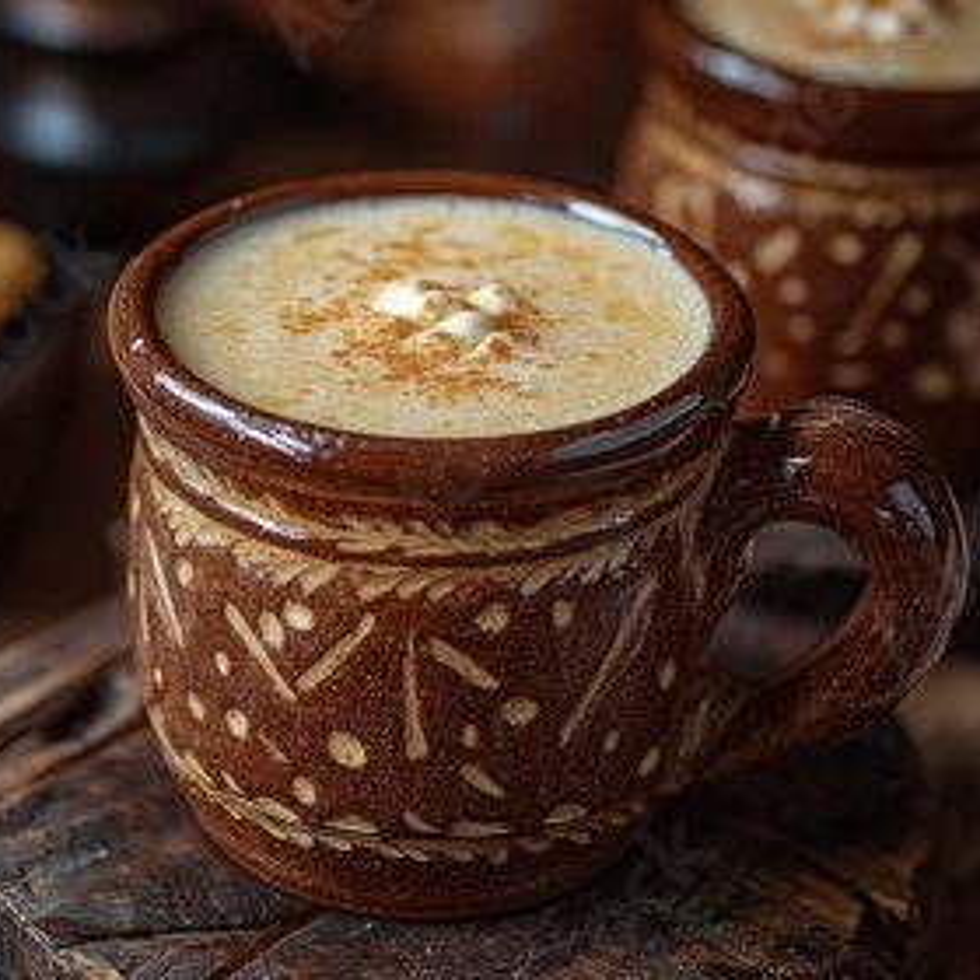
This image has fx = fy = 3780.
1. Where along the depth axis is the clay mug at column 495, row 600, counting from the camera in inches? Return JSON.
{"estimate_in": 20.5}
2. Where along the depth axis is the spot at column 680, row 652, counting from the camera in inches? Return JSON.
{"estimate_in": 21.5}
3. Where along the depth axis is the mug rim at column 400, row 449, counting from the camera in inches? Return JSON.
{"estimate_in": 20.0}
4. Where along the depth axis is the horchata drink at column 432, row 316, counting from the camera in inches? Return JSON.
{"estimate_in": 21.5}
